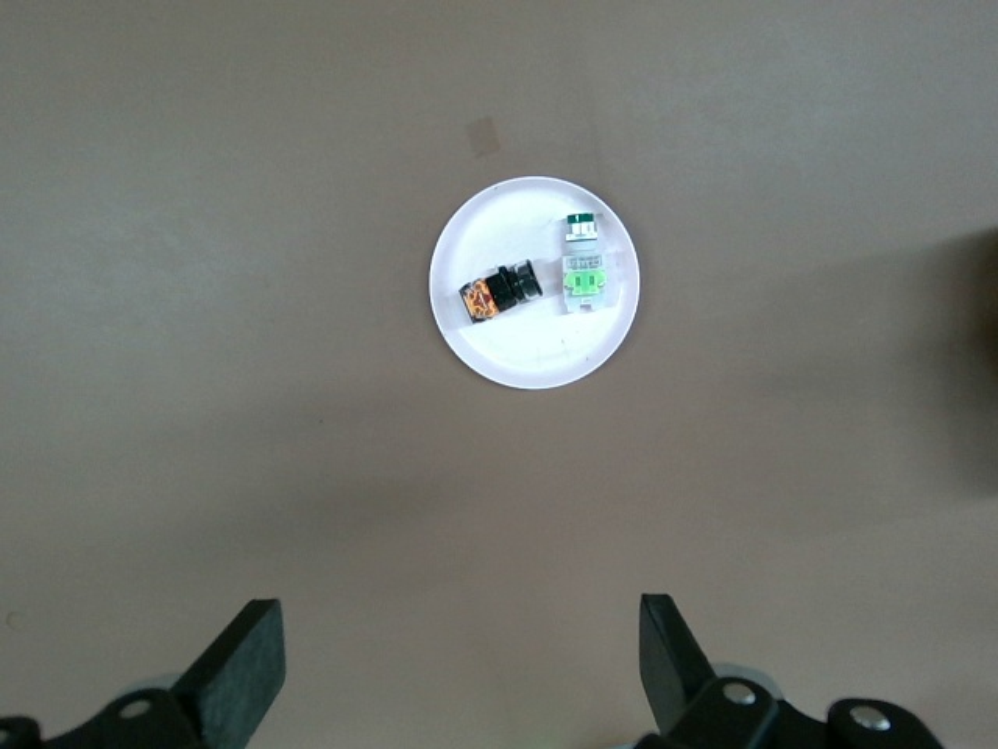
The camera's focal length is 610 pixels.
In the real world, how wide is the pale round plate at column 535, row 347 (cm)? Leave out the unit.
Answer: 18.6
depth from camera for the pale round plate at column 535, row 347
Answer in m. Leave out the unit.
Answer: 0.559
